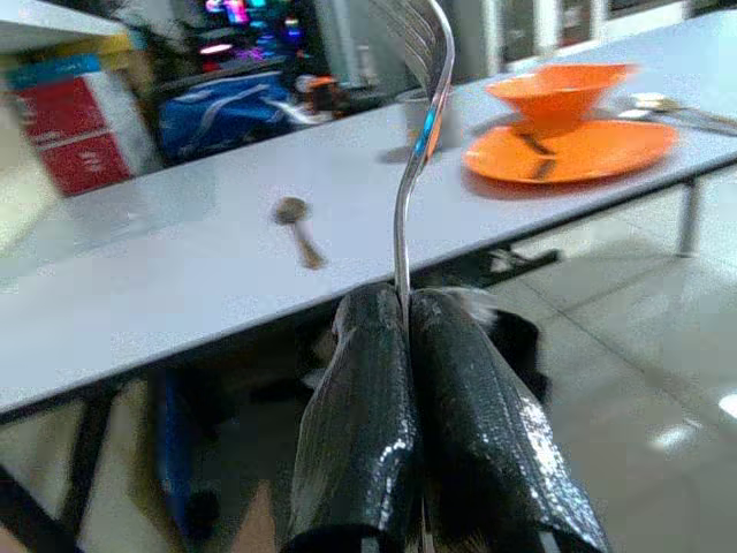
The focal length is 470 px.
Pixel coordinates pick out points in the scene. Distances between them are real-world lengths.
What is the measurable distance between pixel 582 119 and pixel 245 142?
26.42 inches

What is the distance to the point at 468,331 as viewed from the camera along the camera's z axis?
0.245 feet

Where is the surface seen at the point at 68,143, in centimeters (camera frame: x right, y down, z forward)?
(-57.3, -24.4, 88.6)

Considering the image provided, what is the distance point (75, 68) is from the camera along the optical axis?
34.13 inches

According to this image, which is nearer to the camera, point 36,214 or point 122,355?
point 122,355

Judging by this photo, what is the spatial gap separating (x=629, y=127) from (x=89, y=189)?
36.64 inches

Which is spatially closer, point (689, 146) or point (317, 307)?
point (317, 307)

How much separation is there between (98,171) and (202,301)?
66.1 centimetres

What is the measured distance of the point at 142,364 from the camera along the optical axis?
364 millimetres

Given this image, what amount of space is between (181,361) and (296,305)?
10.1cm

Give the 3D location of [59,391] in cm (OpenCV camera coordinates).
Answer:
(-23.8, 9.2, 35.7)

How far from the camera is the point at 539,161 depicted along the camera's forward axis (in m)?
0.514

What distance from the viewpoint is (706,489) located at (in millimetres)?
842

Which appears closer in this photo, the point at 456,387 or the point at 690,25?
the point at 456,387

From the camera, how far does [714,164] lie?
43.9 cm

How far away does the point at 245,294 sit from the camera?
41.3 cm

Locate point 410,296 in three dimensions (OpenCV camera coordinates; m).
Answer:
(0.008, 0.005, 0.092)

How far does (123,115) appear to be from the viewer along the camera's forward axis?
970 mm

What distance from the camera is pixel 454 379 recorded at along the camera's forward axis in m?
0.064

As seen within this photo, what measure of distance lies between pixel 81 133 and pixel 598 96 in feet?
2.912

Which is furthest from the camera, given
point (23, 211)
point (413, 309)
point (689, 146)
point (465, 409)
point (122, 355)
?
point (23, 211)

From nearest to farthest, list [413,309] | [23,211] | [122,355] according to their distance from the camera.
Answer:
[413,309]
[122,355]
[23,211]

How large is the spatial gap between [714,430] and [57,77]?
1436 mm
